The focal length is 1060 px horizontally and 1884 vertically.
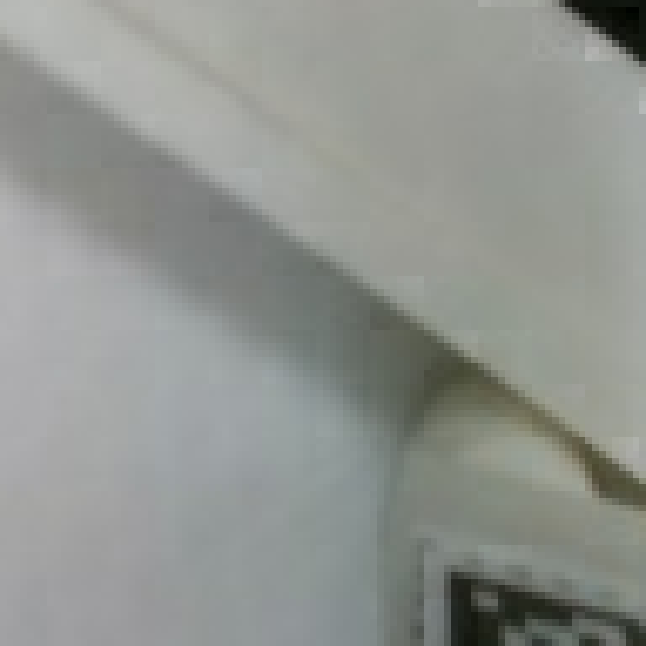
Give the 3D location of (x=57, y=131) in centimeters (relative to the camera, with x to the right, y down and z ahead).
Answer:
(-3.7, -1.5, 16.0)

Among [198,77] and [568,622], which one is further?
[198,77]

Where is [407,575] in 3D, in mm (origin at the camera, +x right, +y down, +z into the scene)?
(8, 14, 104)

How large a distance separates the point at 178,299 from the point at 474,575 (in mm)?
67

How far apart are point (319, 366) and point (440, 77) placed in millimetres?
42

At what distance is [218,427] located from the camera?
6.38 inches

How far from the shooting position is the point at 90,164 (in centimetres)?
16.0

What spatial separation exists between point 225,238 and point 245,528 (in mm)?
25

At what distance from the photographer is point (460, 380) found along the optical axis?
15.6 centimetres

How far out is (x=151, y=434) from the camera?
0.163 metres

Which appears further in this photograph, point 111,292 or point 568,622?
point 111,292

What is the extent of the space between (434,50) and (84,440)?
6.8 centimetres

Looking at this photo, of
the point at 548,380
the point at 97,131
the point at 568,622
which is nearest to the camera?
the point at 568,622

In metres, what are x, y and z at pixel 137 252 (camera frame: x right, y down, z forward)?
(-0.026, -0.006, 0.161)

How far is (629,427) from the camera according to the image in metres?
0.127

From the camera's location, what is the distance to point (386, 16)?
12.5cm

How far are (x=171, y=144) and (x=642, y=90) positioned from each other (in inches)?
2.20

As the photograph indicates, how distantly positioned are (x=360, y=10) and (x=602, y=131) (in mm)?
30

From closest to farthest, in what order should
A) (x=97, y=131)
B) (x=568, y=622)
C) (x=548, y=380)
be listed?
1. (x=568, y=622)
2. (x=548, y=380)
3. (x=97, y=131)

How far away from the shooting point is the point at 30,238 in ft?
0.533

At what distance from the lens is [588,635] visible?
0.099m

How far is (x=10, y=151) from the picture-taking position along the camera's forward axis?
0.162 metres

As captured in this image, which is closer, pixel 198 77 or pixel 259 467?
pixel 198 77
